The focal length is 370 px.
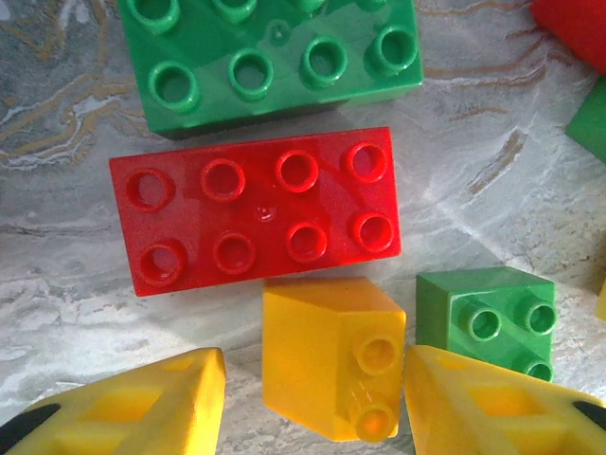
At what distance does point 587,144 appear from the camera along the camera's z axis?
11.4cm

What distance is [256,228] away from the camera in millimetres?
84

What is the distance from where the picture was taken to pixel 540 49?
0.359 feet

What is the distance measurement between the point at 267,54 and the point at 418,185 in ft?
0.188

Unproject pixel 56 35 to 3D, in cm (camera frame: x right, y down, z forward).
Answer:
(-6.2, -4.7, 9.1)

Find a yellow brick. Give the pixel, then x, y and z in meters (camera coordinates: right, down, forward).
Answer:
(331,353), at (0.005, 0.028, 0.083)

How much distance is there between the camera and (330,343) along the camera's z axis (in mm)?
84

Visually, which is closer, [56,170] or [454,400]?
[454,400]

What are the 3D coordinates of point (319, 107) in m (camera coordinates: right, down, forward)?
(0.003, -0.029, 0.090)

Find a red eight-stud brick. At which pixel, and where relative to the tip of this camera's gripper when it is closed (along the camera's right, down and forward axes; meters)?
(260,213), offset (-0.012, -0.038, -0.010)

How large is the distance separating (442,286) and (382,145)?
0.142 ft

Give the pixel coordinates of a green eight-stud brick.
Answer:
(275, 57)

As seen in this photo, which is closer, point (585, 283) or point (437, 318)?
point (437, 318)

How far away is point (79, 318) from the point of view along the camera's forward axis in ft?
0.330

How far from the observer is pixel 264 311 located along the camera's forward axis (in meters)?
0.096

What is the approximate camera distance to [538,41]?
109 mm

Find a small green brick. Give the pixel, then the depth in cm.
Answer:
(488, 315), 9.7 cm

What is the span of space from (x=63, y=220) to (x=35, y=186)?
1.1 cm

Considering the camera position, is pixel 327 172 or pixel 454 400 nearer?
pixel 454 400

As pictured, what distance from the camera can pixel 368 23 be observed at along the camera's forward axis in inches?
3.18

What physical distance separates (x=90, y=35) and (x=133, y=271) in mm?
60
